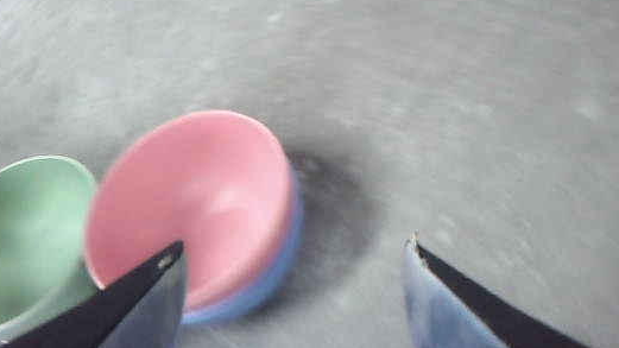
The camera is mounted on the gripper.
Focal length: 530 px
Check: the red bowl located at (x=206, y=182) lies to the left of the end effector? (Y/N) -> Y
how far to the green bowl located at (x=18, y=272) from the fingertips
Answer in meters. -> 0.431 meters
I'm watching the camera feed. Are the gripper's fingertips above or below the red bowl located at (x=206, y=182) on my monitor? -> below
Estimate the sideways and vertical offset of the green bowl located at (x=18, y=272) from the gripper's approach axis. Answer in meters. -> 0.246 meters left, 0.201 meters down
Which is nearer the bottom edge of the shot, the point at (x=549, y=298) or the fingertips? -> the point at (x=549, y=298)
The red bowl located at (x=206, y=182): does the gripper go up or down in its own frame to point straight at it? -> down
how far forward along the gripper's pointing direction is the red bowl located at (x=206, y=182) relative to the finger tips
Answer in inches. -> 11.1 inches
